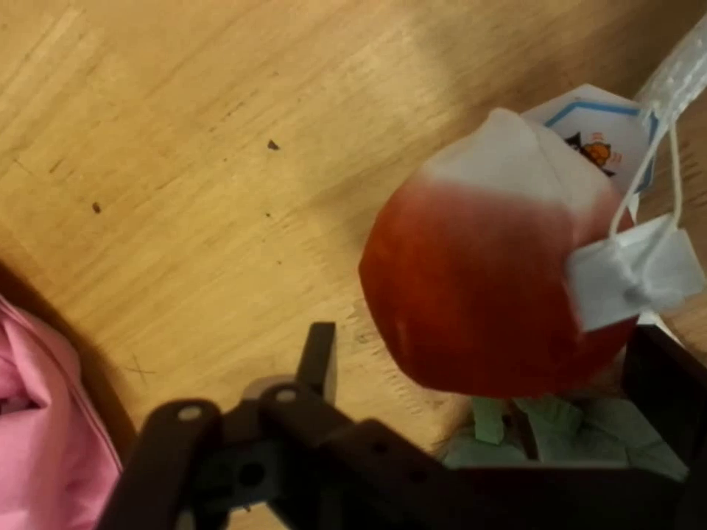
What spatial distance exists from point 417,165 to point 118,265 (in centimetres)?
14.9

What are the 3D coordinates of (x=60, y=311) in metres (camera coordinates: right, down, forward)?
(-0.147, 0.023, 0.279)

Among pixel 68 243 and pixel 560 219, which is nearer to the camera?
pixel 560 219

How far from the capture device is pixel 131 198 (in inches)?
9.37

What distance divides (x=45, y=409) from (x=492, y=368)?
208 millimetres

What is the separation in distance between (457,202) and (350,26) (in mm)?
87

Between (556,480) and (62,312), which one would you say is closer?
(556,480)

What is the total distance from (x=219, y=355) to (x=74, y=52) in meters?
0.140

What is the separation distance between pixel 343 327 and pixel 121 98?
128mm

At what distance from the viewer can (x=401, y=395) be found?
0.235 m

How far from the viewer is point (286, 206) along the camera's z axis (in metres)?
0.216

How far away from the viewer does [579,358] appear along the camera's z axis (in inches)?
4.97

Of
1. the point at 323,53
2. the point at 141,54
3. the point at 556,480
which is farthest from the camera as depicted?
the point at 141,54

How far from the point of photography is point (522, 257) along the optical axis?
0.122 m

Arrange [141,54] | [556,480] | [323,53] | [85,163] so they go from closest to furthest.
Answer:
[556,480] → [323,53] → [141,54] → [85,163]

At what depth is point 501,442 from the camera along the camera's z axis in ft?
0.638

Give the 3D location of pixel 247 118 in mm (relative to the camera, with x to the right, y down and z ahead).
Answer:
(-40, -55, 206)

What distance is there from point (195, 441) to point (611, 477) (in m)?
0.074

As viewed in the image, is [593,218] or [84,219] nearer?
[593,218]

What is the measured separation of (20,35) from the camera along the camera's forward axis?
0.733 ft

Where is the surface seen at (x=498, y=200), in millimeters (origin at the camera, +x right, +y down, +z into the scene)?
(34, -15, 125)

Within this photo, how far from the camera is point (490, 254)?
12.5 centimetres

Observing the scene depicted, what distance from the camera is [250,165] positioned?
21.4 cm
